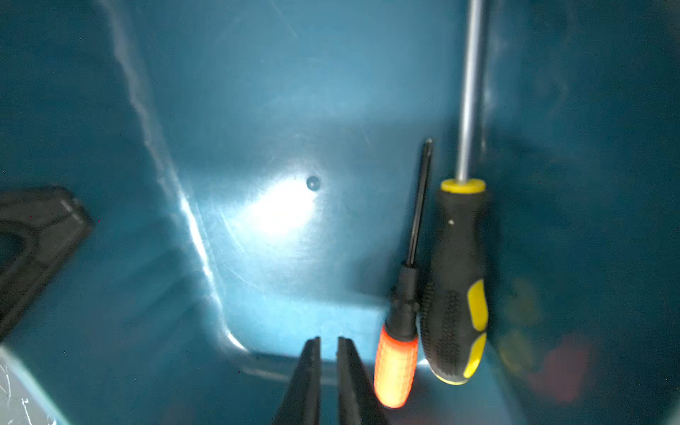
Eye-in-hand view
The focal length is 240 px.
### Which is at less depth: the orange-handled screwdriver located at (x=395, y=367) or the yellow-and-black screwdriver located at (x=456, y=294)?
yellow-and-black screwdriver

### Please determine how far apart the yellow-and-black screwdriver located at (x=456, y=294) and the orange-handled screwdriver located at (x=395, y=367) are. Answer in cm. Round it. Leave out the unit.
5

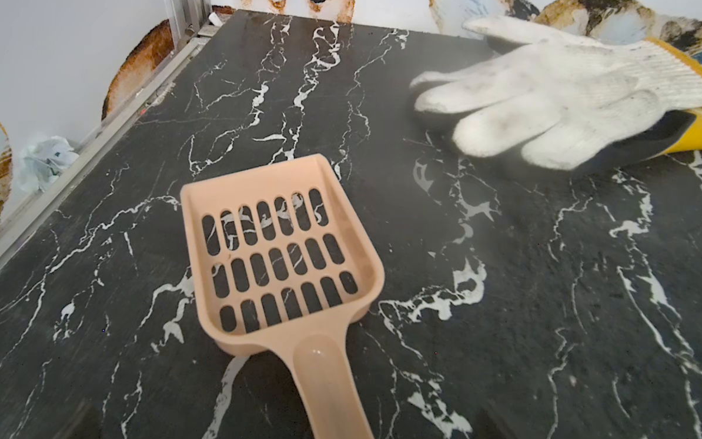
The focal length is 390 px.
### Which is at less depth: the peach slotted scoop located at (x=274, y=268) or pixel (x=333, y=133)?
peach slotted scoop located at (x=274, y=268)

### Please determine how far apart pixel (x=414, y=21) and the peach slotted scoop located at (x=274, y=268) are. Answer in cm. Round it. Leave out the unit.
32

